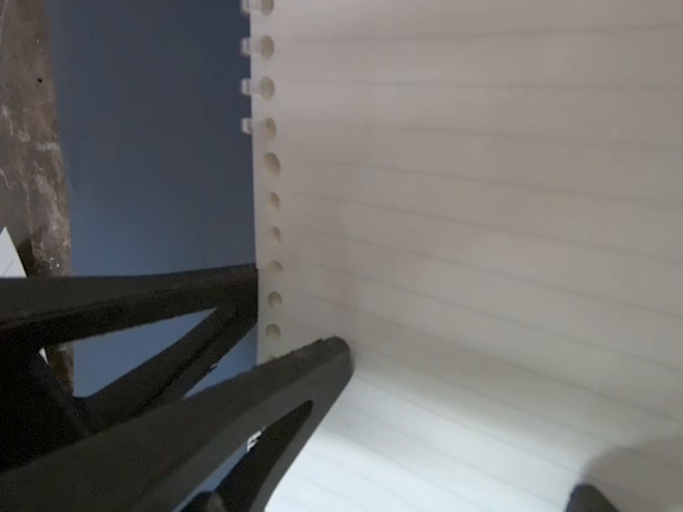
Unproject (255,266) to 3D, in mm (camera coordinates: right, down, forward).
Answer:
(-26, 3, 143)

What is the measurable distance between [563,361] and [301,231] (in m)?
0.076

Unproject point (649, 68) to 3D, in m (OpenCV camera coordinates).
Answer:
(0.054, -0.030, 0.073)

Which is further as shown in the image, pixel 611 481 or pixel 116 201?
pixel 116 201

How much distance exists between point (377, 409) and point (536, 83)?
8.6cm

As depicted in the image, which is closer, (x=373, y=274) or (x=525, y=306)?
(x=525, y=306)

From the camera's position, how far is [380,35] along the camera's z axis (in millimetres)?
104

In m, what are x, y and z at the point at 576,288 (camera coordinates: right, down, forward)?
(0.048, 0.006, 0.086)

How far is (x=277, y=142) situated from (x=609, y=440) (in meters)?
0.107

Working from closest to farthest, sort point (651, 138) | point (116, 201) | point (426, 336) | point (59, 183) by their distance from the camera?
point (651, 138)
point (426, 336)
point (116, 201)
point (59, 183)

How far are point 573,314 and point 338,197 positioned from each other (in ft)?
0.208

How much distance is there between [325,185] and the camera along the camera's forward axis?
0.400 ft

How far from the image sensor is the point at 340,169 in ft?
0.387

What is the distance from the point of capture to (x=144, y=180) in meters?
0.189

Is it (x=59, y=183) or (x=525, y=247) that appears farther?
(x=59, y=183)

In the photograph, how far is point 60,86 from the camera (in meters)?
0.223

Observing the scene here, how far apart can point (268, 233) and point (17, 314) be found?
0.201ft

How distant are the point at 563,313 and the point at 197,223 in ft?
0.425

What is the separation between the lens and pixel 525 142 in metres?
0.088

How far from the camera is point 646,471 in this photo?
0.083 meters

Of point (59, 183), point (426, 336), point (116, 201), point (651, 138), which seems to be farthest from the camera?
point (59, 183)

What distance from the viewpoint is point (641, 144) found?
0.247 ft

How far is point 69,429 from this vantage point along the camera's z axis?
0.128 meters
